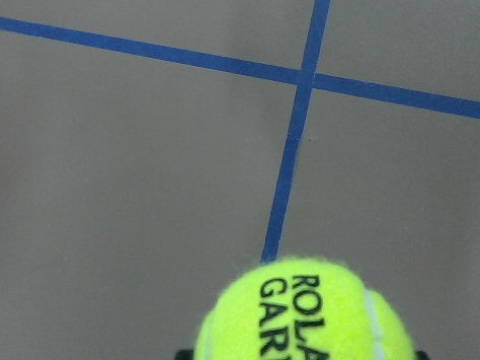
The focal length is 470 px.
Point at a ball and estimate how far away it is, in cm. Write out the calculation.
Position in the image: (295, 308)
Edges: (213, 308), (391, 308)
Size in the image = 391 - 213 = 178 px
Actual size: about 4.5 cm
Distance = focal length * actual size / size in the image = 470 * 4.5 / 178 = 11.9 cm
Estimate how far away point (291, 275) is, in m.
0.120
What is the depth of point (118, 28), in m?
0.344
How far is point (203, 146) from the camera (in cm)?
32.6
